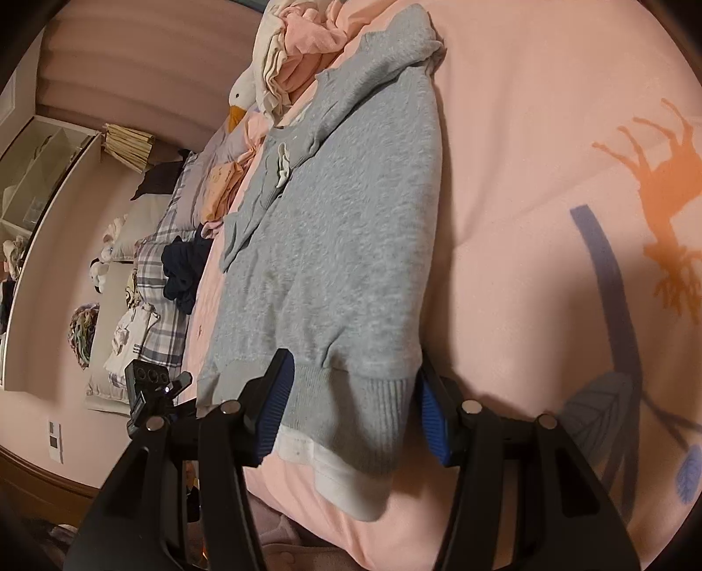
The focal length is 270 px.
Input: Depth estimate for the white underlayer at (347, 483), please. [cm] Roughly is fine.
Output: Around 9cm.
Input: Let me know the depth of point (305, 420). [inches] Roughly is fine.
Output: The depth is 5in.
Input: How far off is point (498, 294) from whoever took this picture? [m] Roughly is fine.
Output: I'd say 0.09m.
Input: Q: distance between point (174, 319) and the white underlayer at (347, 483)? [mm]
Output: The distance is about 957mm.
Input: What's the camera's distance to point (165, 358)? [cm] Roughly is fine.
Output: Depth: 75cm.
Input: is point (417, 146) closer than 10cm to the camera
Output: No.
